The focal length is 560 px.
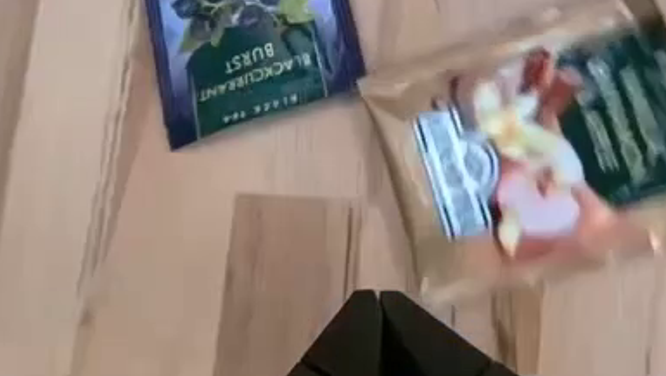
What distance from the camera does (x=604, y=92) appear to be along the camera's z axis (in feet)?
0.454

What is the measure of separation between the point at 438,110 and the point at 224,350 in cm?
9.0

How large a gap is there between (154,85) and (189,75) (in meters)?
0.015

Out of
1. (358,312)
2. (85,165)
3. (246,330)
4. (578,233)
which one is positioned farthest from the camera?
(85,165)

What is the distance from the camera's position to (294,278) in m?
0.158

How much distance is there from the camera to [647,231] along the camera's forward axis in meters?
0.133

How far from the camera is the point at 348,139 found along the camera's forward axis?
160mm

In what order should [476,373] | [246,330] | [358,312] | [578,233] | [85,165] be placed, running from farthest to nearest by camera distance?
[85,165] → [246,330] → [578,233] → [358,312] → [476,373]

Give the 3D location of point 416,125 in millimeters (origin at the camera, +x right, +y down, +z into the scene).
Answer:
(22, -16, 151)

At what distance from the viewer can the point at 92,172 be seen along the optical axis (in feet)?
0.603

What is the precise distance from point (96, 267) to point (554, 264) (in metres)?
0.136

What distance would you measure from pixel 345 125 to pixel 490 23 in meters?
0.048

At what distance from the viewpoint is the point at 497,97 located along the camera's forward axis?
14.5 cm

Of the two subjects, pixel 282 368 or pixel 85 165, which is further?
pixel 85 165

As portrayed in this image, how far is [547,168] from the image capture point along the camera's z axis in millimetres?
139

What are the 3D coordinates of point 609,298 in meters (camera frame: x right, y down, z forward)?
(0.066, 0.027, 0.134)

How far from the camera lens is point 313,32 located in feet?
0.539

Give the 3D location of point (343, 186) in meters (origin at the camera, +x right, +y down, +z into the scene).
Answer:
(0.003, 0.000, 0.158)

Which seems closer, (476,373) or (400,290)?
(476,373)

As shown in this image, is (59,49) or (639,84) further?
(59,49)

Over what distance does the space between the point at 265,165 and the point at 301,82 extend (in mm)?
26

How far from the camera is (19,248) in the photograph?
18.8 centimetres

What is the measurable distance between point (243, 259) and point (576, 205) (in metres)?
0.091
